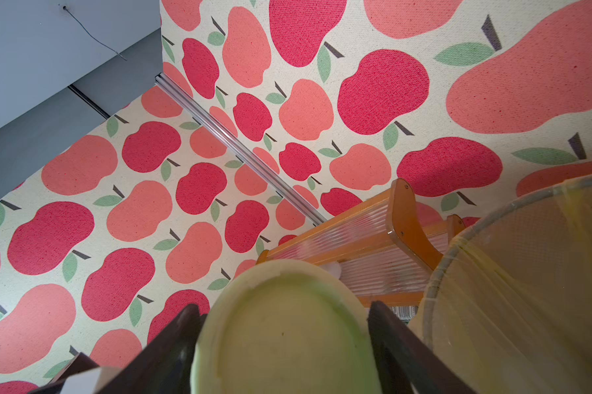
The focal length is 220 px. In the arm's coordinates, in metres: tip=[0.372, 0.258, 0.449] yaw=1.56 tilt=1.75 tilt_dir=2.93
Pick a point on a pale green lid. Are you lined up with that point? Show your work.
Pale green lid: at (285, 337)
Spot straight below the gripper: (282, 315)
Gap right in the picture ≈ -0.003 m
Gap up in the picture ≈ -0.006 m
Picture right, in the arm's axes = (cos(yaw), sin(yaw)) = (cos(1.56), sin(1.56)) = (0.011, 1.000)
Picture up, in the arm's axes = (-sin(yaw), cos(yaw)) = (-1.000, 0.011)
Move = gap right × picture right + gap up × picture up = -0.003 × (0.011, 1.000) + (-0.006) × (-1.000, 0.011) = (0.006, -0.003) m
Target = tip + move = (0.372, 0.258) + (0.006, -0.003) = (0.378, 0.255) m
Length of the move = √(0.006² + (-0.003)²) = 0.007 m
Lined up (within 0.02 m)? 0.007 < 0.02, so yes
